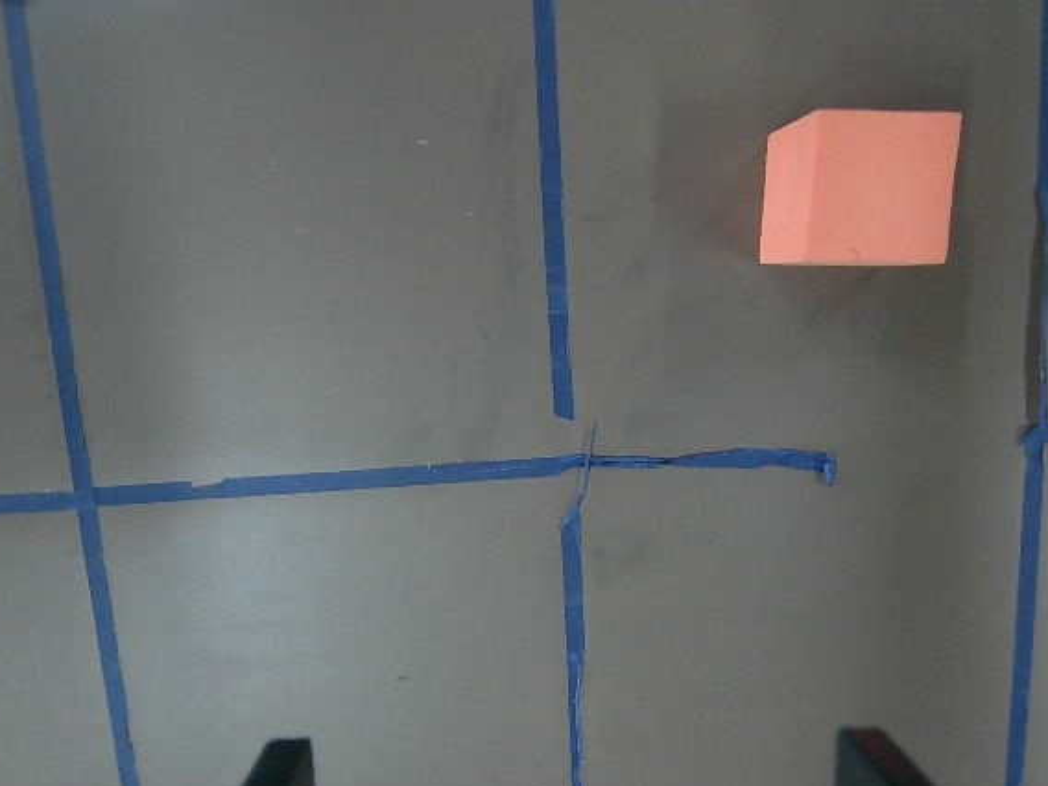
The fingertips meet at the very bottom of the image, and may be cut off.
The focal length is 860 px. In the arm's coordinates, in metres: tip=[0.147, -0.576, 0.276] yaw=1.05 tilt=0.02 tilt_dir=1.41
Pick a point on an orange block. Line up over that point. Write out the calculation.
Orange block: at (862, 190)
Where the gripper would land: (524, 506)
Gap right in the picture ~ 0.139 m
Gap up in the picture ~ 0.138 m
Picture right, in the arm's axes = (cos(yaw), sin(yaw)) = (cos(1.05), sin(1.05)) = (0.498, 0.867)
Picture up, in the arm's axes = (-sin(yaw), cos(yaw)) = (-0.867, 0.498)
Move = gap right * picture right + gap up * picture up = 0.139 * (0.498, 0.867) + 0.138 * (-0.867, 0.498) = (-0.050, 0.189) m
Goal = tip + move = (0.147, -0.576) + (-0.050, 0.189) = (0.097, -0.387) m
Distance to move = sqrt((-0.050)**2 + 0.189**2) = 0.196 m
Lined up already (within 0.02 m)? 0.196 >= 0.02, so no
